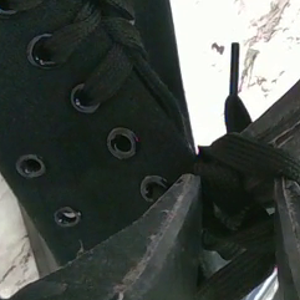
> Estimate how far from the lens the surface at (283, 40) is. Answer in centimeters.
29.0
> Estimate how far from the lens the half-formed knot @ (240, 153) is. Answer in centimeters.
14.7
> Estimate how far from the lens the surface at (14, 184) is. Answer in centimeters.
16.7
